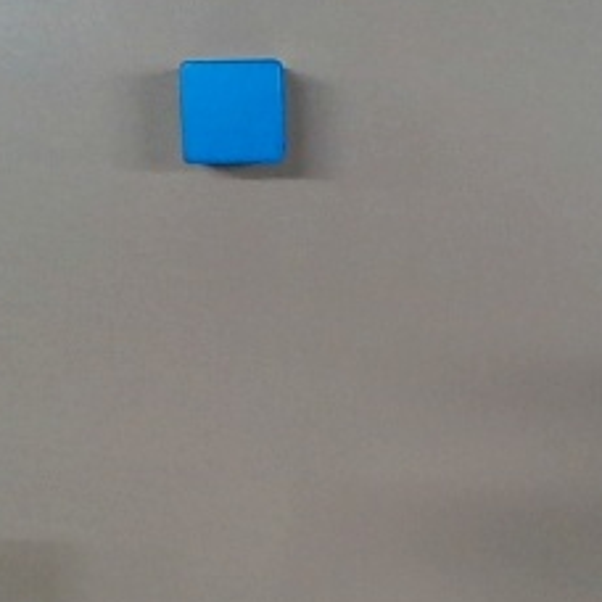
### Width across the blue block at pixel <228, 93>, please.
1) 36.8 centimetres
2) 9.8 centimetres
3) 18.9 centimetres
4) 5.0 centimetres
4

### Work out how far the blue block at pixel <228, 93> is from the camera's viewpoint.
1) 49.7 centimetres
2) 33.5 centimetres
1

